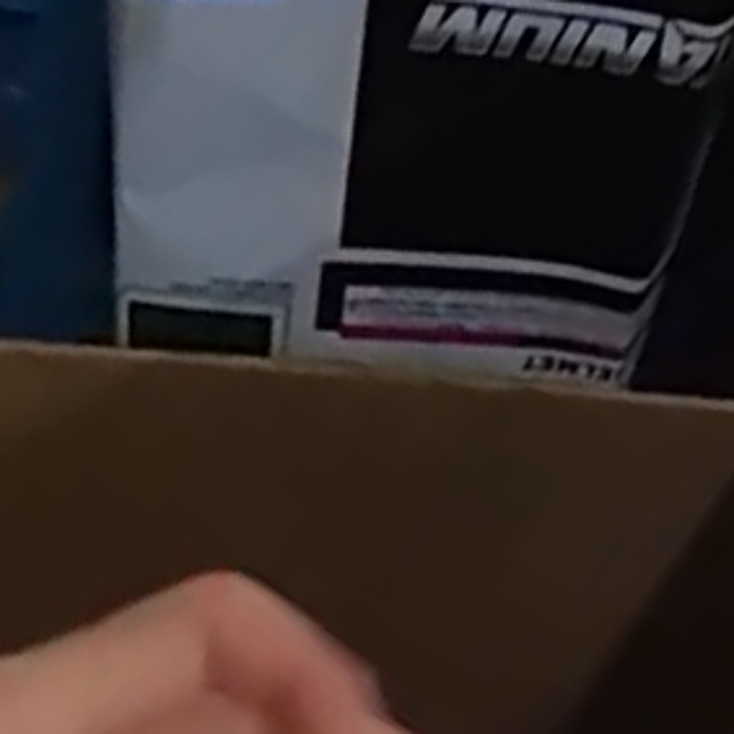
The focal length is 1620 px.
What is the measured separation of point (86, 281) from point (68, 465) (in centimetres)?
102.0

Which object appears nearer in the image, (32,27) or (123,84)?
(123,84)

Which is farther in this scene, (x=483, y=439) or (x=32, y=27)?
(x=32, y=27)

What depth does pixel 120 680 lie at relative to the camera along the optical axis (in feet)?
0.788

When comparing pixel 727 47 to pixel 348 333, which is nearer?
pixel 727 47

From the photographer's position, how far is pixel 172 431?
79.6 cm

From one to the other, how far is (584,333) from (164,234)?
21.7 centimetres

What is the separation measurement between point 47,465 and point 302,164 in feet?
0.644

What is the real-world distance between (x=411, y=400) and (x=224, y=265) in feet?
0.371

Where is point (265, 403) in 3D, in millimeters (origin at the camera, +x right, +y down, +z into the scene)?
(-50, 18, 801)

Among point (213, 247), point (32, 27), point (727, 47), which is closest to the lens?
point (727, 47)

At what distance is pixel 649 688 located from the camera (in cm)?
74.1

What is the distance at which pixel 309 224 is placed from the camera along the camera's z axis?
79.0cm

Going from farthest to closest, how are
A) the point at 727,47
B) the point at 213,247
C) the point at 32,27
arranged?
the point at 32,27 → the point at 213,247 → the point at 727,47

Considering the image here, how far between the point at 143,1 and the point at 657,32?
0.225 meters

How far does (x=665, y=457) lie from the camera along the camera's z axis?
77.7cm

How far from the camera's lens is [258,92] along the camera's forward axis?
2.465ft

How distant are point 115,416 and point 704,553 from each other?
0.933 ft

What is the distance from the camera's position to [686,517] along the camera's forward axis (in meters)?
0.773

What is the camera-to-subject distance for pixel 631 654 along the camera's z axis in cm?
74.8

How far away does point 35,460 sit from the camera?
80.1cm

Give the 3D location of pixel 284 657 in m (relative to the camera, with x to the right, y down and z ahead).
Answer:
(-0.013, 0.043, 0.244)

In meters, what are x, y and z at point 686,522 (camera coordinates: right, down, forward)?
(0.145, 0.071, 0.772)
